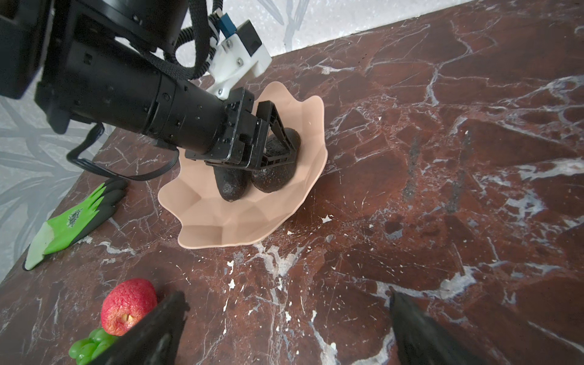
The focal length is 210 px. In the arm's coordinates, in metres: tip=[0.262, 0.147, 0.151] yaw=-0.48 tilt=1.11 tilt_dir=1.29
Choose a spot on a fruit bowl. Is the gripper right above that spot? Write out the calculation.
Fruit bowl: pixel (220, 223)
Going straight down, the gripper lands at: (336, 319)
Error right in the image ≈ -0.138 m
Error up in the image ≈ 0.106 m
Image right, in the arm's axes = (cos(yaw), sin(yaw)) = (cos(-0.48), sin(-0.48)) = (0.887, -0.462)
Image up, in the arm's axes = (-sin(yaw), cos(yaw)) = (0.462, 0.887)
Move = error right * image right + error up * image up = -0.138 * (0.887, -0.462) + 0.106 * (0.462, 0.887) = (-0.073, 0.158) m
Target = tip + move = (0.262, 0.147) + (-0.073, 0.158) = (0.189, 0.305) m
Length of the move = sqrt((-0.073)^2 + 0.158^2) = 0.174 m
Lined up (within 0.02 m)? 0.174 >= 0.02, so no
